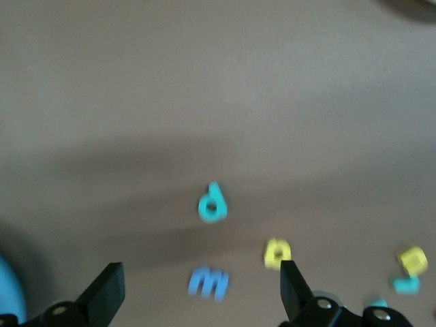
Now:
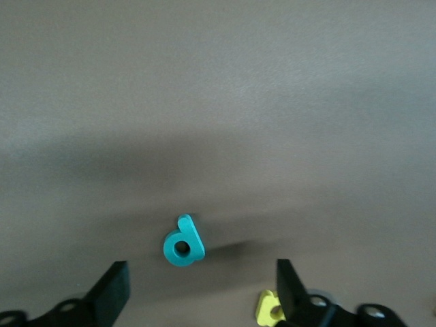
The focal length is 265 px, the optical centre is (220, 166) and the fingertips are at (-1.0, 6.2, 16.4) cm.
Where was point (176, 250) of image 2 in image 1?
[207, 209]
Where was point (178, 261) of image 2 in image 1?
[208, 217]
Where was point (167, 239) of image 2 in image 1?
[200, 201]
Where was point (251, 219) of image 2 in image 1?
[263, 188]
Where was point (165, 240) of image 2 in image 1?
[199, 202]
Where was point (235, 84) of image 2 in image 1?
[248, 92]
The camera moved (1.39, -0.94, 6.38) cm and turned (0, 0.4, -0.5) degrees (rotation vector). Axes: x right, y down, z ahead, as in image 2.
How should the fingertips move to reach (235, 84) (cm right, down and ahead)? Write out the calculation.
Match in image 1: (248, 92)
Lens distortion: small
Without the rotation = (248, 92) rotated by (0, -0.4, 0.5) degrees = (247, 92)
Shift in x = 247 - 235 = 12 px
Pixels from centre = 247 - 220 = 27 px
Depth = (focal length · move right - pixels from centre · move ahead) / shift = (265 · 1.39 - 27 · 6.38) / 12 = (368.35 - 172.26) / 12 = 196.09 / 12 = 16.3 cm
Right of the camera = (x - centre x) · depth / focal length = (235 - 220) · 16.3 / 265 = 0.9 cm
Down from the camera = (y - centre y) · depth / focal length = (84 - 166) · 16.3 / 265 = -5.0 cm
Offset = (right, down, depth) - fingertips = (0.9, -5.0, 16.3) - (-1.0, 6.2, 16.4) = (1.9, -11.2, -0.1) cm
Between the fingers? no
